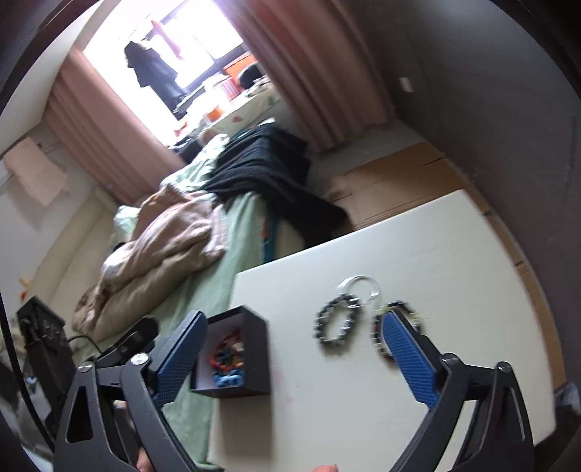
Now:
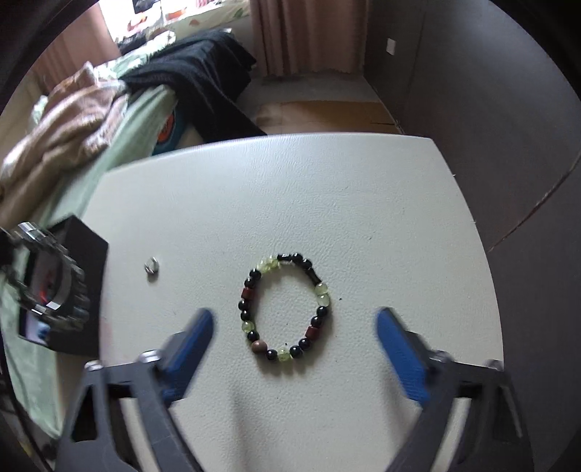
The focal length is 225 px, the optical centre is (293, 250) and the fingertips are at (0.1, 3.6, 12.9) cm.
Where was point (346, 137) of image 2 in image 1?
[408, 214]
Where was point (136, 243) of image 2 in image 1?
[288, 315]
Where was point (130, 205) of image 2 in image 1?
[276, 293]
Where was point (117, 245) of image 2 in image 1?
[273, 319]
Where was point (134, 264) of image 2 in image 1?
[290, 328]
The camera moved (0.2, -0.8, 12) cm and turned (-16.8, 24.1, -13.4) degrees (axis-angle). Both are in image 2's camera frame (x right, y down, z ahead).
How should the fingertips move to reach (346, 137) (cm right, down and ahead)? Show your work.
Same point in image 1: (408, 214)
Lens distortion: too large to triangulate
Depth ≈ 19.8 cm
Right of the camera ≈ 5.3 cm
Down from the camera ≈ -11.2 cm
Offset = (right, down, depth) - fingertips = (5.3, -11.2, 19.8) - (0.1, 3.6, 12.9) = (5.2, -14.8, 6.9) cm
Would the fingertips close on that exact spot? no
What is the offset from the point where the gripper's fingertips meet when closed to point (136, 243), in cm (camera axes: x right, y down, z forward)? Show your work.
Same point in image 1: (288, 315)
Lens distortion: too large to triangulate
Depth ≈ 16.5 cm
Right of the camera ≈ -14.0 cm
Down from the camera ≈ -0.6 cm
Offset = (right, down, depth) - fingertips = (-14.0, -0.6, 16.5) - (0.1, 3.6, 12.9) = (-14.1, -4.2, 3.6) cm
Would the fingertips close on that exact spot? no
